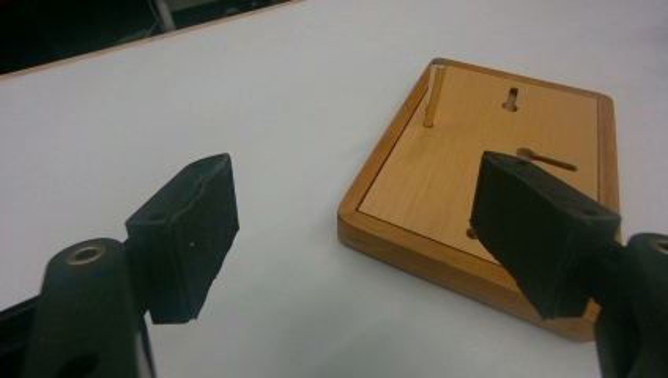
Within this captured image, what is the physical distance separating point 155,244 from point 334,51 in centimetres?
28.6

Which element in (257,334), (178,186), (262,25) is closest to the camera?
(178,186)

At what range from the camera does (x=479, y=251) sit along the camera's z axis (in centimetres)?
15.2

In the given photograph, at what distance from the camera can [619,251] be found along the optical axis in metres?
0.070

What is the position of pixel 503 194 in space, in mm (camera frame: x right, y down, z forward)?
(47, 2, 93)

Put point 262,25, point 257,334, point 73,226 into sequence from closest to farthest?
point 257,334 < point 73,226 < point 262,25

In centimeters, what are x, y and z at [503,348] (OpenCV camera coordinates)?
(6.9, 6.5, 13.7)

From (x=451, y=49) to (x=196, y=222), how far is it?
0.309m

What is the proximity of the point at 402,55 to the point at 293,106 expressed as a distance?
0.122m

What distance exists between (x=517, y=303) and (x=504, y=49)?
264 mm

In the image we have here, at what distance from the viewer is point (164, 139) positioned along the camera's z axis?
0.761 ft

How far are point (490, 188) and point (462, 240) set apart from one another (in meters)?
0.065

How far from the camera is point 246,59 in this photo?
308 millimetres

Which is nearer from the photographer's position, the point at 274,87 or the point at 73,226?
the point at 73,226

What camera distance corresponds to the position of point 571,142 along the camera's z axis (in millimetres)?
204

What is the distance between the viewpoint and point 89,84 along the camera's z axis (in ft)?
0.928

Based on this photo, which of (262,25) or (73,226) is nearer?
(73,226)

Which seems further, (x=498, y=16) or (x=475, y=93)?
(x=498, y=16)

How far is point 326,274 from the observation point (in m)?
0.162

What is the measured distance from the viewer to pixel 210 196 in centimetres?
8.7

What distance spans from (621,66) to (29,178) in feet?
1.494

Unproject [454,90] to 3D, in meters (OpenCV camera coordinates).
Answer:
(0.086, -0.069, 0.240)

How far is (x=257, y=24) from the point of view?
360 millimetres
